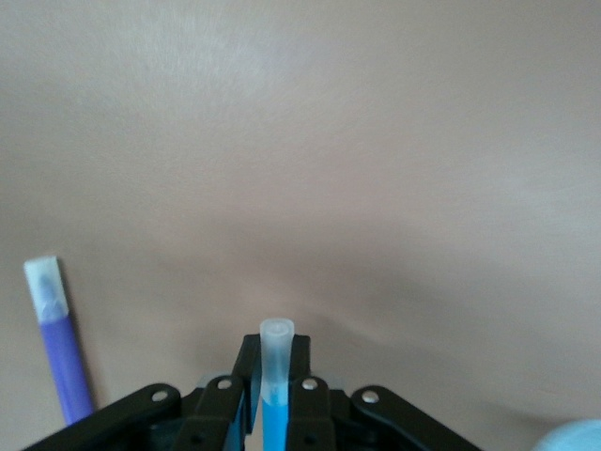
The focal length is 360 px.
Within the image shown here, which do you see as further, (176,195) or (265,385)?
(176,195)

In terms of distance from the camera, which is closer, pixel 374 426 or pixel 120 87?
pixel 374 426

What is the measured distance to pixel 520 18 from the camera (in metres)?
0.189

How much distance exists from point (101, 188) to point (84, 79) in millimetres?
58

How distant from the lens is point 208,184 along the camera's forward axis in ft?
0.669

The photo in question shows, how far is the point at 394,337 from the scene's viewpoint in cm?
22.2

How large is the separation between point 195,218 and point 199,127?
5.1cm

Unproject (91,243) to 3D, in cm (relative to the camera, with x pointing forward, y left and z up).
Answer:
(21.0, 12.3, -1.0)

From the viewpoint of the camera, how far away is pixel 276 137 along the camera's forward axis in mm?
199

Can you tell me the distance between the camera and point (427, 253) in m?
0.213

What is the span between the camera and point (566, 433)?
233mm

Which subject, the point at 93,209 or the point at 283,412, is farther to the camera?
the point at 93,209

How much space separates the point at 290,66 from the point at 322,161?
0.173 ft

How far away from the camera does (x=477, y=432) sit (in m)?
0.236

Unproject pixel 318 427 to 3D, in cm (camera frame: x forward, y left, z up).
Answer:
(9.2, -0.4, -5.1)

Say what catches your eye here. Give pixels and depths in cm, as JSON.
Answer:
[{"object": "blue marker", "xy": [273, 400], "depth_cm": 15.7}]

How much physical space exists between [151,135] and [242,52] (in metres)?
0.067

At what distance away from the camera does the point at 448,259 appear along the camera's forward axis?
0.213 metres
